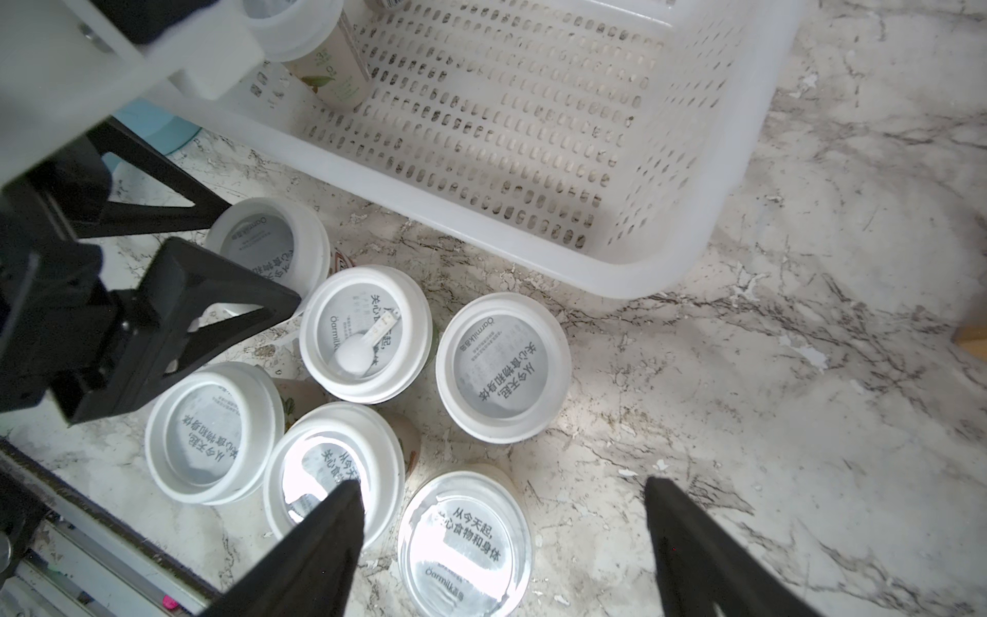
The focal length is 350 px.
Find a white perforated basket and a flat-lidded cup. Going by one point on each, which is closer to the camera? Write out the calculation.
White perforated basket: at (694, 213), depth ~ 14.6 cm
Flat-lidded cup: at (464, 544), depth ~ 17.7 cm
Comparison: 14.6 < 17.7
Closer to the camera: white perforated basket
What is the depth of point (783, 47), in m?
0.153
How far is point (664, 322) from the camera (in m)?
0.240
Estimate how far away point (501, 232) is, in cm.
15.4
